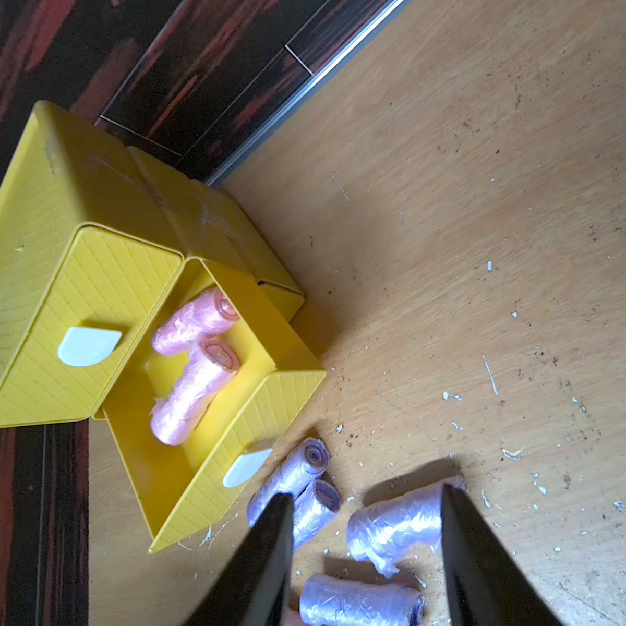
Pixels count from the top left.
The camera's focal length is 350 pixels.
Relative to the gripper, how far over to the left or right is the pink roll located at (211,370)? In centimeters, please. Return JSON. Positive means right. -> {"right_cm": -13.3}
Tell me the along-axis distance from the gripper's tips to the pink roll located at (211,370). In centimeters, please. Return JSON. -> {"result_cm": 19.2}
